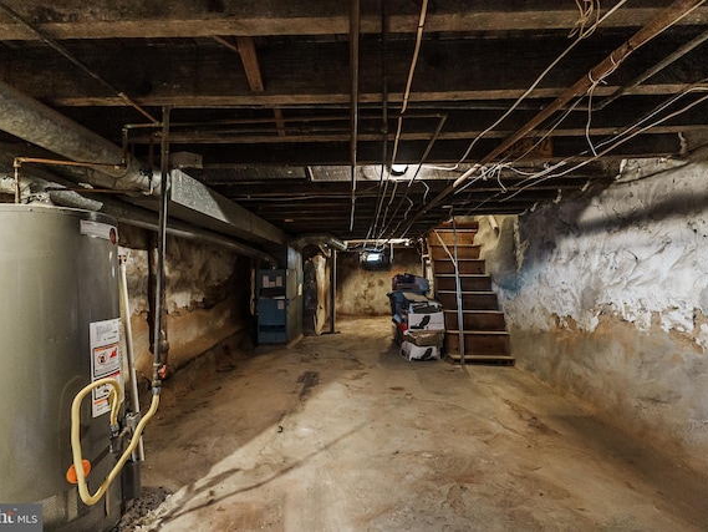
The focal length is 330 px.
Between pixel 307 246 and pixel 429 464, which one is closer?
pixel 429 464

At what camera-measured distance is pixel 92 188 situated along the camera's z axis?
1.73 m

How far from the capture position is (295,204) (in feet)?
11.7

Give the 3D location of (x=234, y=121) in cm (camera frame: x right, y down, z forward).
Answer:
(-57, -69, 157)

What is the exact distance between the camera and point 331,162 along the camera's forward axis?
205 cm

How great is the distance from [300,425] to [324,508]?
0.90 meters

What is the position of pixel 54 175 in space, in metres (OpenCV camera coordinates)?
(-1.44, -0.44, 1.57)

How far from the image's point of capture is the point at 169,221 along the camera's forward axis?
8.73 ft

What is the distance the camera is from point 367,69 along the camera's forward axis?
4.20 ft

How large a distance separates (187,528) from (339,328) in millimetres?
5954

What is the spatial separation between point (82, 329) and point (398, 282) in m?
5.35

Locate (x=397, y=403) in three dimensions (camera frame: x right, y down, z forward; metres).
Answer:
(0.38, 1.18, 2.83)

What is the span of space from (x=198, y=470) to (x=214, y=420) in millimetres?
665

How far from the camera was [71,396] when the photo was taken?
1.18 m

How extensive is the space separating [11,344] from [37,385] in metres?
0.16

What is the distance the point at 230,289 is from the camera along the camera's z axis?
4.75 m

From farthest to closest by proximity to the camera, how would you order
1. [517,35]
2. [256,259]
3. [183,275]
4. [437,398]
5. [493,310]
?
[256,259] → [493,310] → [183,275] → [437,398] → [517,35]

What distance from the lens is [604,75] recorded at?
1071 millimetres

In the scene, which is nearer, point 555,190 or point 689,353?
point 689,353

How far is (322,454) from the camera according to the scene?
6.65 feet

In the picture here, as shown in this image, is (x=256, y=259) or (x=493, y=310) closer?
(x=493, y=310)

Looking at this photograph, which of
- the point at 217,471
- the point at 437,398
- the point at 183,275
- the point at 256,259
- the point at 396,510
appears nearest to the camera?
the point at 396,510

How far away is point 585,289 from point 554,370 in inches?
36.1
